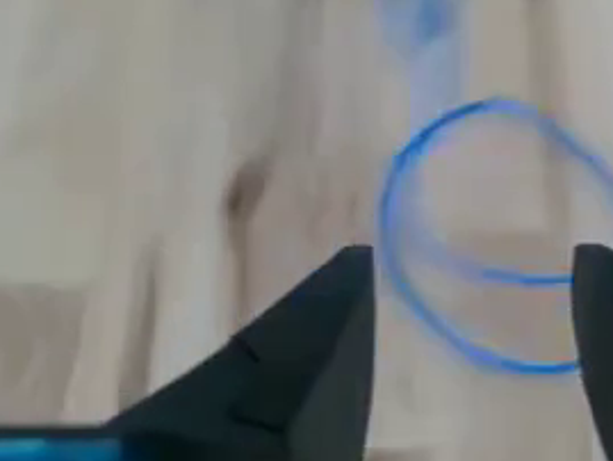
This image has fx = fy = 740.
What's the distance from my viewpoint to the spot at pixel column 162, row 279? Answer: The distance between the camera and the spot at pixel column 162, row 279 comes out to 0.284 m.
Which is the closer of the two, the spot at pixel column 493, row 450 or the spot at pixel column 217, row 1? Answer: Between the spot at pixel column 493, row 450 and the spot at pixel column 217, row 1, the lens is nearest to the spot at pixel column 493, row 450.
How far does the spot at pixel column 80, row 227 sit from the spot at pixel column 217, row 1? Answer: The distance of the spot at pixel column 217, row 1 from the spot at pixel column 80, row 227 is about 0.118 m.
